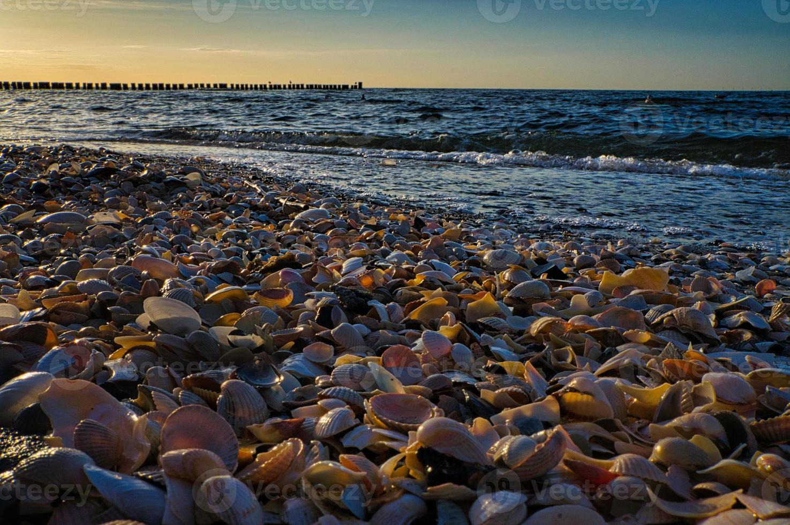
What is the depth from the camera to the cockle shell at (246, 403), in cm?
40.8
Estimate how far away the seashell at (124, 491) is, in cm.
32.5
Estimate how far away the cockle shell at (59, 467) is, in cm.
33.2
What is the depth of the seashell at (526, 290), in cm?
65.3
